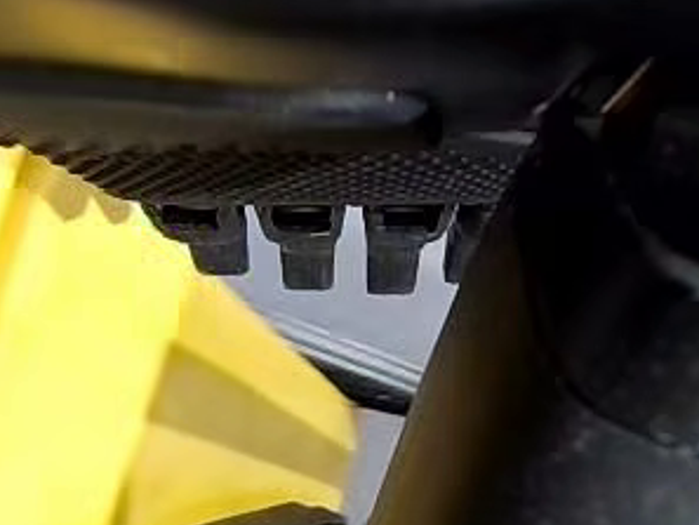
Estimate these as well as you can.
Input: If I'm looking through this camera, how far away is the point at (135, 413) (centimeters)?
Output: 29.1 cm.
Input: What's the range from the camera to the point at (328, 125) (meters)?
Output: 0.061 m.
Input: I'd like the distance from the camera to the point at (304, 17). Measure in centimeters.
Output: 4.9 cm.
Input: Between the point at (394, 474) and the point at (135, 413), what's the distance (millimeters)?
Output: 237 mm.
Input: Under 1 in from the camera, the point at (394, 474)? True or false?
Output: False.
